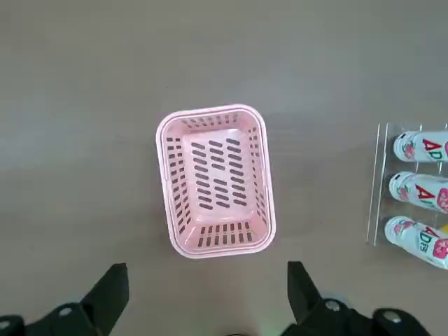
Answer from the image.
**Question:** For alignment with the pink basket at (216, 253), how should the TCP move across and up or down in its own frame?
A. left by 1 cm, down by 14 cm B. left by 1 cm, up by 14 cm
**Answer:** A

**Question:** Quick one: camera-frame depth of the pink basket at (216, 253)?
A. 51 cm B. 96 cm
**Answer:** A

